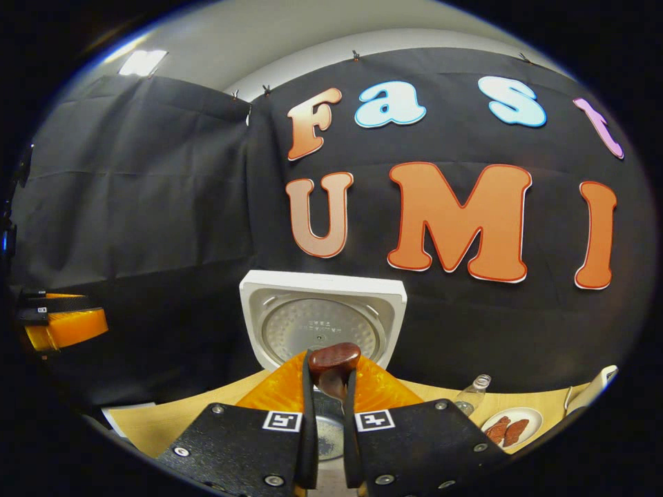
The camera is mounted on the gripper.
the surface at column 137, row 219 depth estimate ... 0.521 meters
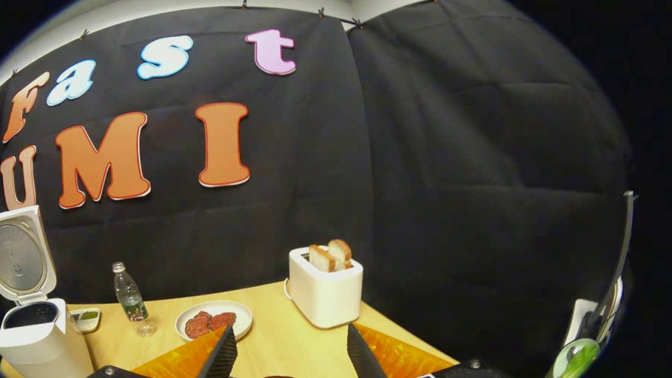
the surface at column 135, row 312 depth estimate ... 0.324 meters
